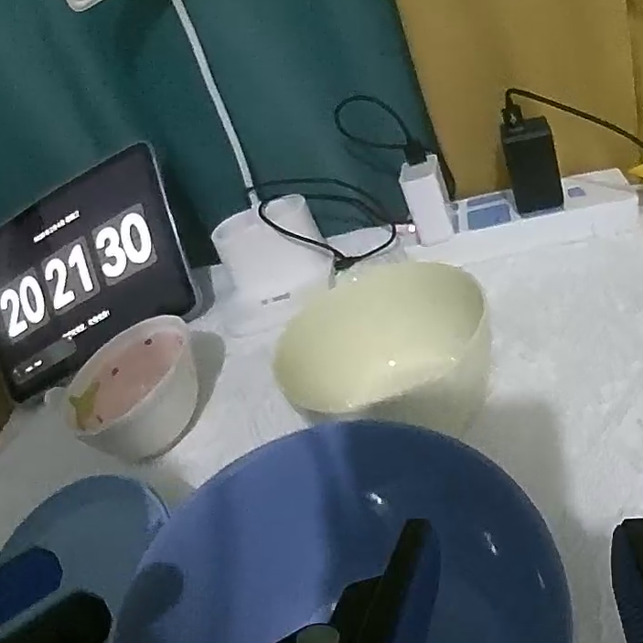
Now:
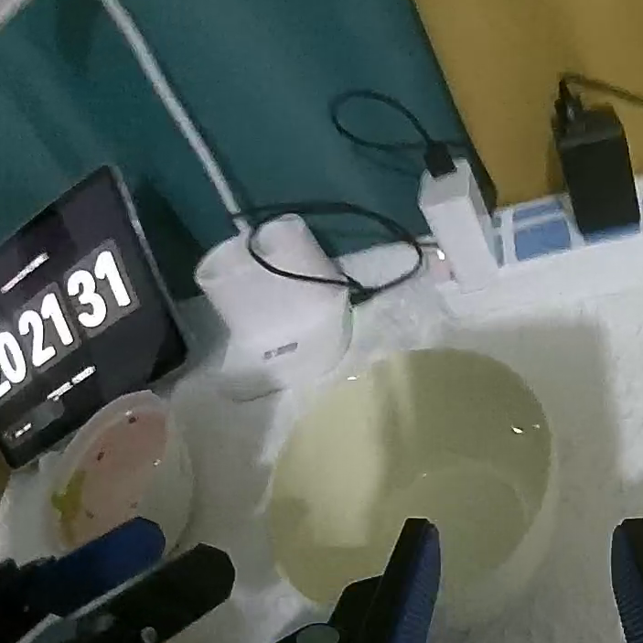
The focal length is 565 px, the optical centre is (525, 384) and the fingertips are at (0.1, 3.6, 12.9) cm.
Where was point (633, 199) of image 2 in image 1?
[559, 187]
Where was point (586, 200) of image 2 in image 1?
[523, 187]
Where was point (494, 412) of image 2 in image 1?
[449, 303]
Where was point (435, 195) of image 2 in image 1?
[409, 175]
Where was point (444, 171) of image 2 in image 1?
[418, 161]
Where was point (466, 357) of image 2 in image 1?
[429, 266]
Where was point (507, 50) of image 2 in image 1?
[470, 71]
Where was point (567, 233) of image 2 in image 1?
[508, 213]
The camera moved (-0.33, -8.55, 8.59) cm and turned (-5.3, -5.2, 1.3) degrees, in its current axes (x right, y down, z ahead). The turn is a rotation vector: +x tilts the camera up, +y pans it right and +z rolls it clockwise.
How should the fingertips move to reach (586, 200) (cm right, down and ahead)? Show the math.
Match in image 1: (523, 187)
Lens distortion: too large to triangulate
Depth by eye ~ 30.6 cm
Right of the camera ~ 3.5 cm
Down from the camera ~ -10.4 cm
Offset = (right, down, depth) - fingertips = (3.5, -10.4, 30.6) - (0.1, 3.6, 12.9) = (3.4, -14.0, 17.7) cm
Between the fingers? no
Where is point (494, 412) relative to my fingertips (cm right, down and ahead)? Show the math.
Match in image 1: (449, 303)
Lens distortion: small
Corrected for the turn = (449, 303) rotated by (5.3, 5.2, -1.3) degrees = (497, 251)
Parallax in y = 251 - 412 = -161 px
Pixels from centre = 251 - 384 = -133 px
Depth = (focal length * move down - pixels from centre * move ahead) / parallax = (565 * (-8.55) - (-133) * 8.59) / (-161) = (-4830.75 - (-1142.47)) / (-161) = -3688.28 / (-161) = 22.9 cm
Right of the camera = (x - centre x) * depth / focal length = (494 - 525) * 22.9 / 565 = -1.3 cm
Down from the camera = (y - centre y) * depth / focal length = (412 - 384) * 22.9 / 565 = 1.1 cm
Offset = (right, down, depth) - fingertips = (-1.3, 1.1, 22.9) - (0.1, 3.6, 12.9) = (-1.4, -2.5, 10.0) cm
Between the fingers? no
